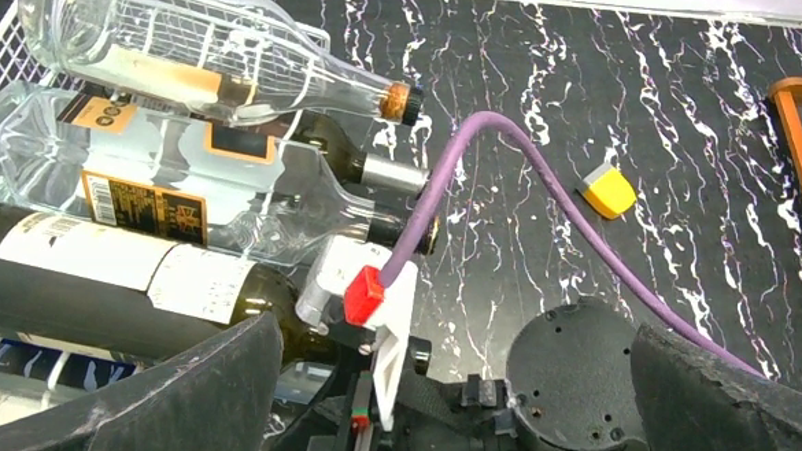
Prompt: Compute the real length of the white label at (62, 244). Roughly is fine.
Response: 8 centimetres

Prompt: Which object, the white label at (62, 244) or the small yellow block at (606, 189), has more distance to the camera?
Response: The small yellow block

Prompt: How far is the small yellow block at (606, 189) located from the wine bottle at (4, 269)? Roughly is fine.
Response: 50 centimetres

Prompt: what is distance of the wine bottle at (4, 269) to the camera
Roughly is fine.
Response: 31 centimetres

